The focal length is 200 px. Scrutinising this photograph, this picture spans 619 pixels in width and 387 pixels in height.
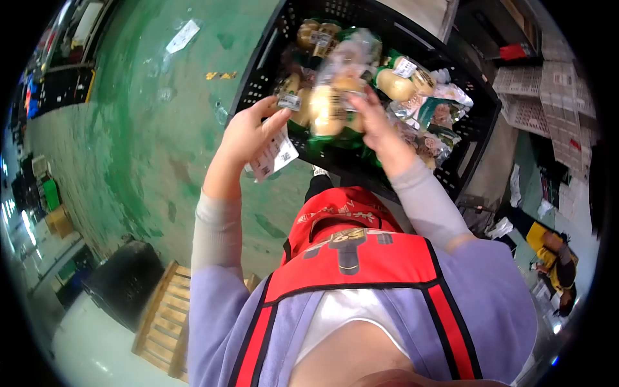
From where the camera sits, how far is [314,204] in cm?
74.5

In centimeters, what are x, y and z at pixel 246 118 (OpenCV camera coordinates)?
(-8.0, -10.5, 26.8)

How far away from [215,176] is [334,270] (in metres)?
0.204

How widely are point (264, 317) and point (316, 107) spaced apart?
1.070 feet

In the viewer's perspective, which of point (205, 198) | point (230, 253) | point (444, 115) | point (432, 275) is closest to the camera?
point (432, 275)

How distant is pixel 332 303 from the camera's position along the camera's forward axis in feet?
0.639

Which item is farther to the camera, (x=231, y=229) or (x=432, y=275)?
(x=231, y=229)

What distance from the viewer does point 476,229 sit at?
3.549 feet

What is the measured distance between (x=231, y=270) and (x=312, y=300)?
165 mm

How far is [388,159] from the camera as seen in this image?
33.6 centimetres

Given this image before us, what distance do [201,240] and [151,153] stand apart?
1.490 m

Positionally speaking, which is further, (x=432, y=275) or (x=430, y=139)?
(x=430, y=139)

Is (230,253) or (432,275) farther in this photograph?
(230,253)

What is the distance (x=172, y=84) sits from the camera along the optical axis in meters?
1.047

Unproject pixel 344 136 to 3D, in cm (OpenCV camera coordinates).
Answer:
(8.2, -10.2, 36.4)

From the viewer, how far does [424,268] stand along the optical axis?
0.614ft

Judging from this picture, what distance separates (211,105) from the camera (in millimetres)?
1115

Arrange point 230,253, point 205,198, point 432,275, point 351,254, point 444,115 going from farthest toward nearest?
1. point 444,115
2. point 230,253
3. point 205,198
4. point 351,254
5. point 432,275

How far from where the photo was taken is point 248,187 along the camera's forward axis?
1.308m

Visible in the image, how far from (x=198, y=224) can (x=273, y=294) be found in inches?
6.34

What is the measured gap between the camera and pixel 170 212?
146.1 centimetres

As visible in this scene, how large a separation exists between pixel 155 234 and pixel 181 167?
0.899m

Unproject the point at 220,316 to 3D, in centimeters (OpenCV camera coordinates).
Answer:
(-10.5, 16.3, 20.3)
